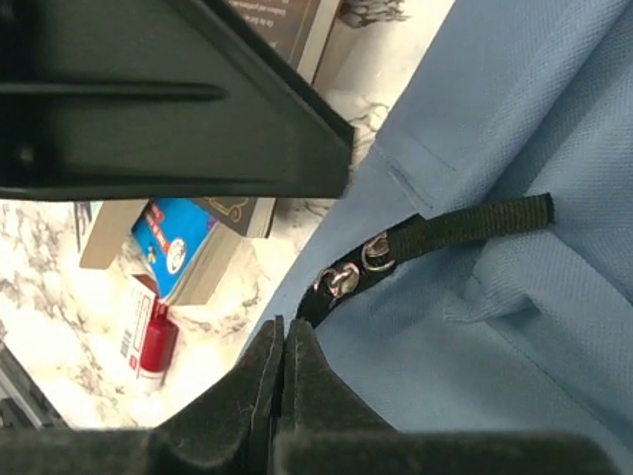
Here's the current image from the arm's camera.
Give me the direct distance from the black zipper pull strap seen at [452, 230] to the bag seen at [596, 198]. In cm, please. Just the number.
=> 3.9
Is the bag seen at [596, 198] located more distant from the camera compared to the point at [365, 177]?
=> no
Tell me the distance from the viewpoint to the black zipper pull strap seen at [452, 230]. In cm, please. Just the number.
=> 15.7
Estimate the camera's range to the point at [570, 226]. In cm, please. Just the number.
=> 15.6
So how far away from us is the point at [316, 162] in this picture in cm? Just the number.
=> 13.2
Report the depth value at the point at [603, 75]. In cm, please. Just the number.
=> 15.0
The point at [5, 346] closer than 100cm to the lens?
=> yes
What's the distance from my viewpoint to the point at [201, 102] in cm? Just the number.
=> 12.8
